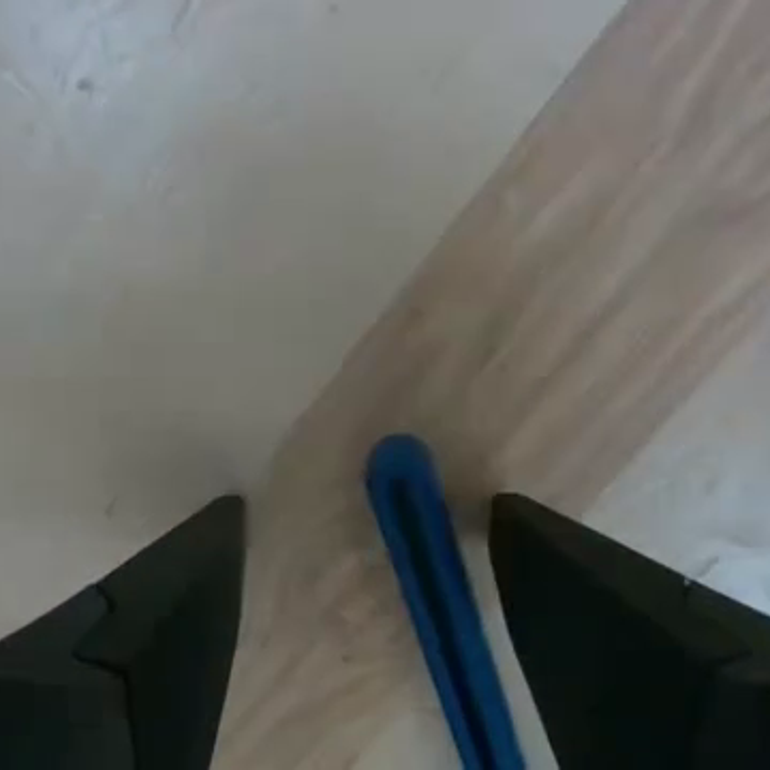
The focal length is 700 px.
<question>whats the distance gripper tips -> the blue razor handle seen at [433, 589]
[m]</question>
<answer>0.016 metres.</answer>
